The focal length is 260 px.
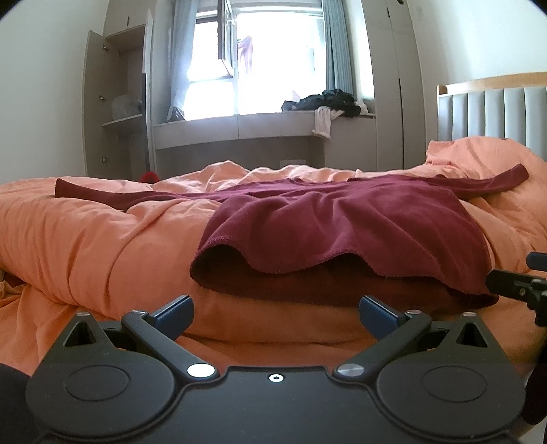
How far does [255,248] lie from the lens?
8.80 inches

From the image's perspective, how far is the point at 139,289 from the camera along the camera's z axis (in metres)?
0.233

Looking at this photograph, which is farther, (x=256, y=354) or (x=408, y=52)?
(x=408, y=52)

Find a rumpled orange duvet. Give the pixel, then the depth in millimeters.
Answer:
(85, 232), 263 millimeters

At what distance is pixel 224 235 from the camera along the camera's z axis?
0.688 feet

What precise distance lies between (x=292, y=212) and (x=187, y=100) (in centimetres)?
257.4

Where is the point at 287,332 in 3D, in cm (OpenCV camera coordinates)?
(0.9, 8.7, 22.2)

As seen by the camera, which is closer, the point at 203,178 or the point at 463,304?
the point at 463,304

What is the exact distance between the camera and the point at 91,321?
7.4cm

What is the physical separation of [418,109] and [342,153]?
0.914 m

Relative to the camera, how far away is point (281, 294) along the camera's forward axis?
0.716ft

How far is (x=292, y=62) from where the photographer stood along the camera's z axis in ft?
7.896

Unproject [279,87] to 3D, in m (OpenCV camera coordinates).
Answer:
(0.020, -1.624, 2.477)

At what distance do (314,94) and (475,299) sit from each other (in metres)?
2.079

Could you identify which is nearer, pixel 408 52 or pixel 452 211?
pixel 452 211

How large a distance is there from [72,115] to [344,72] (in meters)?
2.476

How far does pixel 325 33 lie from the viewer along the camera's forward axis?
2015mm

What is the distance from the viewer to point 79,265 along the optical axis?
24.7 centimetres

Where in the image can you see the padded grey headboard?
[495, 109]
